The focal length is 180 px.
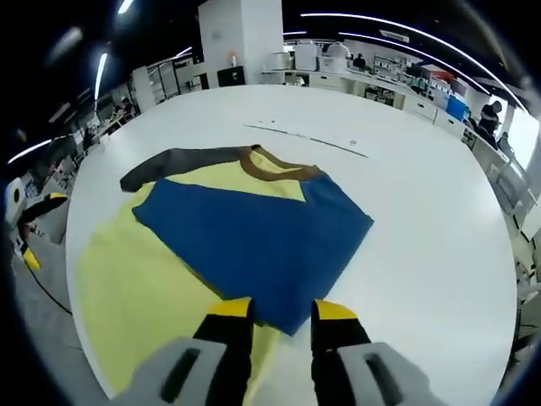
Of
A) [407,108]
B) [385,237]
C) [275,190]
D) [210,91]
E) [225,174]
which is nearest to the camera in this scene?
[385,237]

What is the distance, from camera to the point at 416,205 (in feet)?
0.678

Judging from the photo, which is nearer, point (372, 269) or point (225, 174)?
point (372, 269)

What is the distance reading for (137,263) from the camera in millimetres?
166

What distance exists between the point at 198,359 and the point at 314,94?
0.844 m

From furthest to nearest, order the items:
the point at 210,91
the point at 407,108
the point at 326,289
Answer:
the point at 407,108 > the point at 210,91 > the point at 326,289

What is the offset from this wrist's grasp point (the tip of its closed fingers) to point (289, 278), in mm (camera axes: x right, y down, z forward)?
(-2, -1, 24)

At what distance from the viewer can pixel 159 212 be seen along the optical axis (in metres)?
0.213

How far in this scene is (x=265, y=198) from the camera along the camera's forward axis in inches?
8.59

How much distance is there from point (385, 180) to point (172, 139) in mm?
523

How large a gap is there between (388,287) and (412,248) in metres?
0.064

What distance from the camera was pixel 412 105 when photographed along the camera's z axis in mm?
1230

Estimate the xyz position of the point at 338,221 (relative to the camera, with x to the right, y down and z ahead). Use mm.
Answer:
(65, 4, 189)

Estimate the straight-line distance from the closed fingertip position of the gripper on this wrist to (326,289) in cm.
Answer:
3.5

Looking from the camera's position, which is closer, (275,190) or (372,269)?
(372,269)

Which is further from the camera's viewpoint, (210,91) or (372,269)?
(210,91)

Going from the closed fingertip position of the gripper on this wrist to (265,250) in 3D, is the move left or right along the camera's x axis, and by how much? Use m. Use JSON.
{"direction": "left", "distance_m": 0.024}

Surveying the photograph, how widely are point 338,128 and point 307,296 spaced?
0.372m

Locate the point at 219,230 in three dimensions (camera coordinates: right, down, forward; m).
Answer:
(-0.066, 0.014, 0.189)

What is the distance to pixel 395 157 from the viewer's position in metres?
0.288

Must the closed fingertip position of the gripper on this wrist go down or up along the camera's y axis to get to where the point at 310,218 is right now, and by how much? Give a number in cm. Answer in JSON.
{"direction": "up", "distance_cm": 5.4}

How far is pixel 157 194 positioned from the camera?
0.780ft

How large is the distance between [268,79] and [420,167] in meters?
2.772

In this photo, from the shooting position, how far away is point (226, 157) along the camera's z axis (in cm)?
29.0

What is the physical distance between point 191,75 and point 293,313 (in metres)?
6.446

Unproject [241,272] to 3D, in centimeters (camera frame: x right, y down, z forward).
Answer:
(-3.5, 5.1, 15.8)

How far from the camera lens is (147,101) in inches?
140.14
